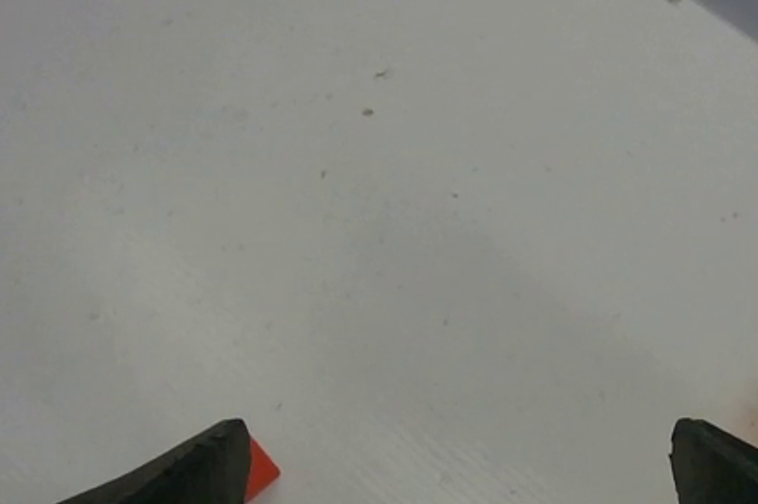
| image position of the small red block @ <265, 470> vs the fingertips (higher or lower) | Lower |
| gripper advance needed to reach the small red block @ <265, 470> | 7.9 centimetres |
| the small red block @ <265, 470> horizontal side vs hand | Left |
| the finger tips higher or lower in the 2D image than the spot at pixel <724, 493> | Higher |
